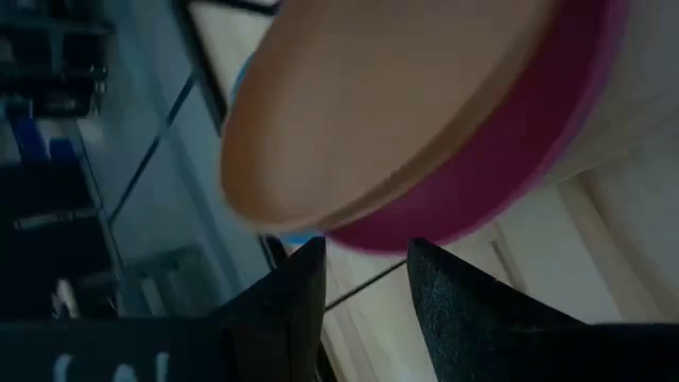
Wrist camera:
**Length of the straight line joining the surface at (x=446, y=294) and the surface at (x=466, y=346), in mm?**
12 mm

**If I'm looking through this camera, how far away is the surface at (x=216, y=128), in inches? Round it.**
17 in

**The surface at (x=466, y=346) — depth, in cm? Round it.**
7 cm

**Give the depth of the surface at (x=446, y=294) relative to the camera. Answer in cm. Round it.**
8 cm

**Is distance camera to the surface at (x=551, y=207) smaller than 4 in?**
nope

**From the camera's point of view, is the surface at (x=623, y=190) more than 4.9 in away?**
yep

